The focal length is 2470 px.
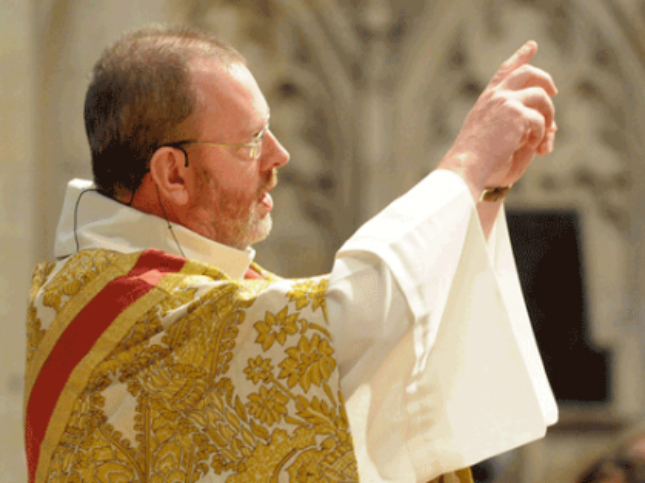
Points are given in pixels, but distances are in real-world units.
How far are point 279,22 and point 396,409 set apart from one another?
6.30 m

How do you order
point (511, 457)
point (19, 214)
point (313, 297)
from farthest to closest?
point (511, 457), point (19, 214), point (313, 297)

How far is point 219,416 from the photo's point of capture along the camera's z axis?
8.11ft

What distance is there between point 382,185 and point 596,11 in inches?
40.3

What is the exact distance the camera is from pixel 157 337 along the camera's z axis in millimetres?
2498

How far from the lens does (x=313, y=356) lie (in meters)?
2.43

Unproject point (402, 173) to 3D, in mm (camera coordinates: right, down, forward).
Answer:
(282, -241, 8695)

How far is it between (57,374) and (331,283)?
1.12 feet

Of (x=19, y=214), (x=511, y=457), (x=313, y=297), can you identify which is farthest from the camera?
(x=511, y=457)

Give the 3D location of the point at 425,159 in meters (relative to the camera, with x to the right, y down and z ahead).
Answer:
(0.37, -0.30, 8.84)

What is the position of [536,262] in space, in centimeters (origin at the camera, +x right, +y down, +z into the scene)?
(78, 8, 905)

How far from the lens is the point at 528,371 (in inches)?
108

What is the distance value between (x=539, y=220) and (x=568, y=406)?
2.27 feet

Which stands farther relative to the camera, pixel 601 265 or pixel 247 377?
pixel 601 265

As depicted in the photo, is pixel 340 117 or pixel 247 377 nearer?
pixel 247 377

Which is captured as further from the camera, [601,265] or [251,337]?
[601,265]

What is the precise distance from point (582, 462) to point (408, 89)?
1495mm

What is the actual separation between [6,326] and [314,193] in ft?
6.94

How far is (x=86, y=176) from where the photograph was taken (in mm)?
7773

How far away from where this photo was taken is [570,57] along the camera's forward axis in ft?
29.3

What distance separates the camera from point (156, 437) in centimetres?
250

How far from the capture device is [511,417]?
2694 millimetres

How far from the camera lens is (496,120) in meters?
2.60
